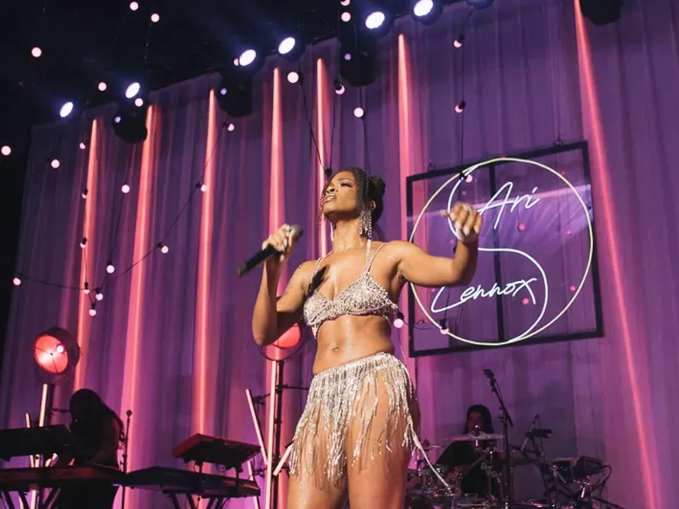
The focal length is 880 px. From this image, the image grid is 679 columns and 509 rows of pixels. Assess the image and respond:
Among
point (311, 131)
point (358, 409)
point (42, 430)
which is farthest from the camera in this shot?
point (311, 131)

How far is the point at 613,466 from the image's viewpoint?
5.52 meters

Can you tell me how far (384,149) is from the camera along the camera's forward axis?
694 centimetres

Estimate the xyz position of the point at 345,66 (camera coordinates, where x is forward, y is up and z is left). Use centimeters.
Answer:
(691, 148, -4)

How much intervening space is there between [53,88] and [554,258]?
4.80m

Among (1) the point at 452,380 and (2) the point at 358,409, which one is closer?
(2) the point at 358,409

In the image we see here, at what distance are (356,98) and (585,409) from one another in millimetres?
3118

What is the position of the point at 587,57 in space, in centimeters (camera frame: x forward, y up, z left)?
(639, 143, -180)

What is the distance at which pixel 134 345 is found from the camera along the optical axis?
7.49 metres

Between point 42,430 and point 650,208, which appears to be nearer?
point 42,430

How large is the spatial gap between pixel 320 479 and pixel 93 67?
6351 mm

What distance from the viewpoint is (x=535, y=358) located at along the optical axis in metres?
5.96

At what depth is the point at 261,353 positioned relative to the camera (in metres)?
6.85

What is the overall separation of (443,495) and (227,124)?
12.4ft

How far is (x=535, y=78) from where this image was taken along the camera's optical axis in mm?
6566

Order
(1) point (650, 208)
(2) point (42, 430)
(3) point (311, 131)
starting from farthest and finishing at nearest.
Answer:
1. (3) point (311, 131)
2. (1) point (650, 208)
3. (2) point (42, 430)

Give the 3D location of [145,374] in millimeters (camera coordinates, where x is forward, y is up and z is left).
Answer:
(7325, -1002, 1614)

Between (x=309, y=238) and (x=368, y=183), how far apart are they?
13.4ft

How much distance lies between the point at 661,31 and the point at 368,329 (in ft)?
15.4

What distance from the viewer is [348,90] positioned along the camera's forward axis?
7280 millimetres

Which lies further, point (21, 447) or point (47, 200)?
point (47, 200)

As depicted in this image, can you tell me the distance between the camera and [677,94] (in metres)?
6.06

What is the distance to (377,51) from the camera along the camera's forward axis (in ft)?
23.2
